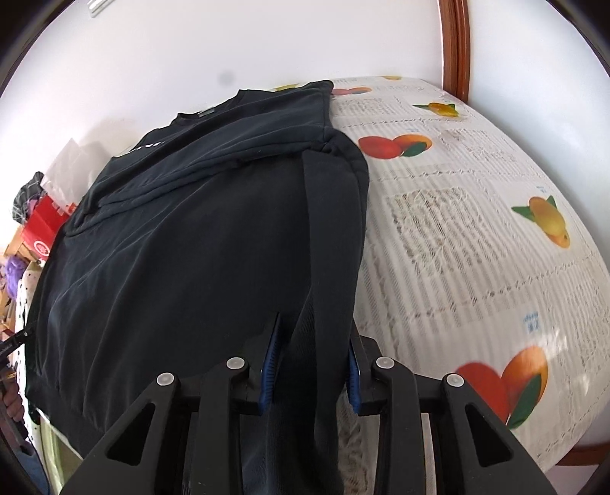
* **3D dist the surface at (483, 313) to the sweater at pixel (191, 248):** 19.4cm.
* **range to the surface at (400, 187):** 16.9cm.
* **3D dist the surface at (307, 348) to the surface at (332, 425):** 3.8cm.
